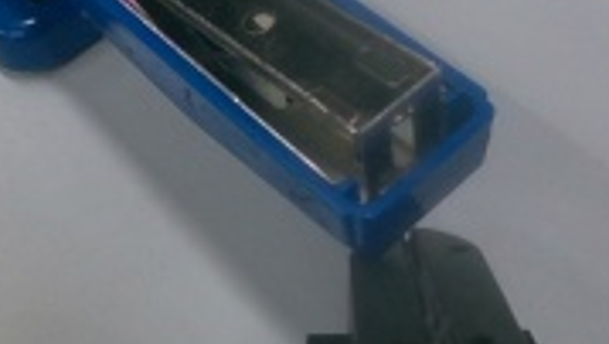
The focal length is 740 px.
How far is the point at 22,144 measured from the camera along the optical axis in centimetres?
14.3

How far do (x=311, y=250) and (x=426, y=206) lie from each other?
0.04 meters

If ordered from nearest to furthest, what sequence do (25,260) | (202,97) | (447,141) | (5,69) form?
1. (447,141)
2. (202,97)
3. (25,260)
4. (5,69)

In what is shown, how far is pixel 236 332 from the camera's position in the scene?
0.402ft

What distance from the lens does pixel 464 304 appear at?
0.08m

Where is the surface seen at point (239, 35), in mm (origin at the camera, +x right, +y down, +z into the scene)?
(-9, -19, 109)

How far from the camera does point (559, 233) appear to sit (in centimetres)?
12.7

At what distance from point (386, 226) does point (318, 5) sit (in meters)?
0.03

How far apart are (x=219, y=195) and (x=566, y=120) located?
0.217 ft

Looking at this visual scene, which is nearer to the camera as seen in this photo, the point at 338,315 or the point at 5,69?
the point at 338,315

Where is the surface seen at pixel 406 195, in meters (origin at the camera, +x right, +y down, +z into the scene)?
(0.012, 0.003, 0.090)

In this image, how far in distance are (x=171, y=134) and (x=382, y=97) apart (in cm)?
5.5

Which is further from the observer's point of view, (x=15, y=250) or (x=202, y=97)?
(x=15, y=250)

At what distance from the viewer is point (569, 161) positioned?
0.13 metres

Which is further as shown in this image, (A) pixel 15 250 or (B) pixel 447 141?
(A) pixel 15 250

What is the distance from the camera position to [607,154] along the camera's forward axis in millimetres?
134

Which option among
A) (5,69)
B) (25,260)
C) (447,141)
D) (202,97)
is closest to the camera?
(447,141)

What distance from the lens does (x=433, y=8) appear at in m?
0.15

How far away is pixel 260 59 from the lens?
107 millimetres

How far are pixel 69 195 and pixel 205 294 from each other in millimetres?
33

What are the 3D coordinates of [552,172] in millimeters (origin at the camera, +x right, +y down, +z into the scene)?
(45, 0, 133)

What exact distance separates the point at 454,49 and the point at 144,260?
72 mm

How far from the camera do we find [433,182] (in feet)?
0.29
